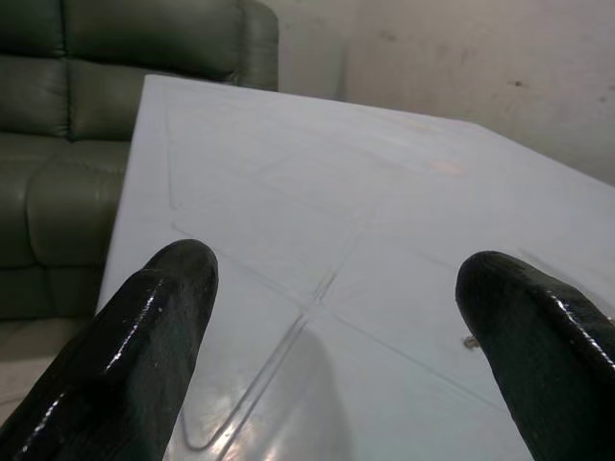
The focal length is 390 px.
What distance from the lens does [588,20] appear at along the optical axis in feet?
2.723

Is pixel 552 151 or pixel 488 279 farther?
pixel 552 151

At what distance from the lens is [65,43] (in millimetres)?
1074

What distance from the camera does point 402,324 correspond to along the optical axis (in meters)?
0.203

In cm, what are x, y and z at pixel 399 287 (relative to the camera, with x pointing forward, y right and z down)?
(23.4, 5.1, 3.4)

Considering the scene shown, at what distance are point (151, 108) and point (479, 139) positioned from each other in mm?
612

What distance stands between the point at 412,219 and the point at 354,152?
18.9cm

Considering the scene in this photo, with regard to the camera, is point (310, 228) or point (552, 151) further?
point (552, 151)

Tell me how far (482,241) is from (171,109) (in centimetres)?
41.1

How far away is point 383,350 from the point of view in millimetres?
183

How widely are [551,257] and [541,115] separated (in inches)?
28.35

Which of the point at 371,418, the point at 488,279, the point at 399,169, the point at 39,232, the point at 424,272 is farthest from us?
the point at 39,232

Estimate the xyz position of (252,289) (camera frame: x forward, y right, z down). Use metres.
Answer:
(0.204, -0.032, 0.031)

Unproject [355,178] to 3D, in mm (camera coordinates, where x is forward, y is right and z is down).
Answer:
(405, 42, -54)

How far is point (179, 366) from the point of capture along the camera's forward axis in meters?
0.077

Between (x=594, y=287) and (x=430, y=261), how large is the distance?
131mm

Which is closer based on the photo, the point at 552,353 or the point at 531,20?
the point at 552,353

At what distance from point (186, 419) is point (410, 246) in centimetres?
19.9

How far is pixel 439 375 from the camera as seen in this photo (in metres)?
0.175

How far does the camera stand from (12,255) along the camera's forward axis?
80.5 cm

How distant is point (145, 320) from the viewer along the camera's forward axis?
2.55 inches

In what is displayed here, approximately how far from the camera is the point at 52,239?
813 mm

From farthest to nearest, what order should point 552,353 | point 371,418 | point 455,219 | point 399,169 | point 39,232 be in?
point 39,232 > point 399,169 > point 455,219 > point 371,418 > point 552,353
